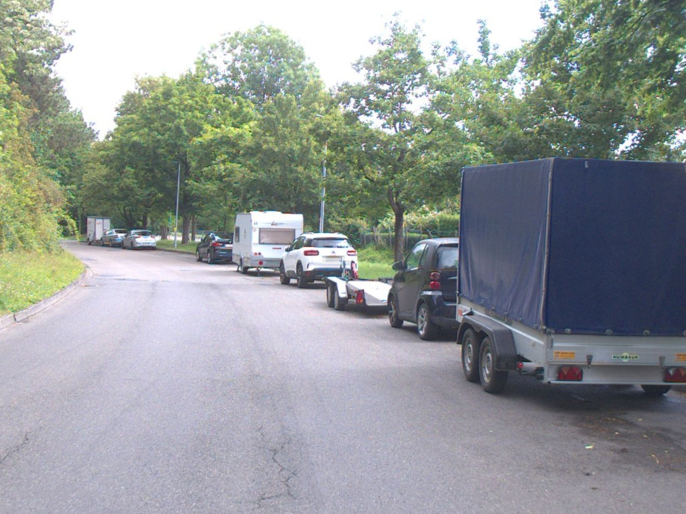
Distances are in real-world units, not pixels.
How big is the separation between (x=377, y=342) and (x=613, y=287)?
5.51 meters

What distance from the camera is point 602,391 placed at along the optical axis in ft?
29.2

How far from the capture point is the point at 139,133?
6381cm

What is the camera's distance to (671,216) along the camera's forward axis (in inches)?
321

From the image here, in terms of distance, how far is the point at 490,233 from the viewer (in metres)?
9.95

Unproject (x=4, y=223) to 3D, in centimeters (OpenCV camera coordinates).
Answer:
(-1009, -96, 2549)

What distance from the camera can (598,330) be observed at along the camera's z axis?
812cm

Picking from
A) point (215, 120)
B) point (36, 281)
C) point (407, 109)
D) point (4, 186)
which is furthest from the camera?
point (215, 120)

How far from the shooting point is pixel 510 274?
9245 millimetres

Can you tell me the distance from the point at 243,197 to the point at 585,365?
37.7 m

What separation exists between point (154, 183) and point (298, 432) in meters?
62.6

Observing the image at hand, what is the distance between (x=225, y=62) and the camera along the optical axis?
77042 millimetres

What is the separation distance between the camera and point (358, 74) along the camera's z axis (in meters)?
30.5

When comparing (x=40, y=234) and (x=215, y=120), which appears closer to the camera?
(x=40, y=234)

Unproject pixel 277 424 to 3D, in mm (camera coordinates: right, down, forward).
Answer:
(-551, 1353, 7372)

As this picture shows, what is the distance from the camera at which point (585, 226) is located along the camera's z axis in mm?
8059

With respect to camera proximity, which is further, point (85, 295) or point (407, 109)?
point (407, 109)

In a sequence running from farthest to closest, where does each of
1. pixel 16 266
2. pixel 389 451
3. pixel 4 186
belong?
pixel 4 186
pixel 16 266
pixel 389 451

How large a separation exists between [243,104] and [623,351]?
59138 mm

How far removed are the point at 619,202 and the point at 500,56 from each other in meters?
16.7

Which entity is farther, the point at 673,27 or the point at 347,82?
the point at 347,82

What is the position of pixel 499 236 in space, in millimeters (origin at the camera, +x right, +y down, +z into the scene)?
(1727, -217, 9668)

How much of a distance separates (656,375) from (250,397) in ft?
12.8
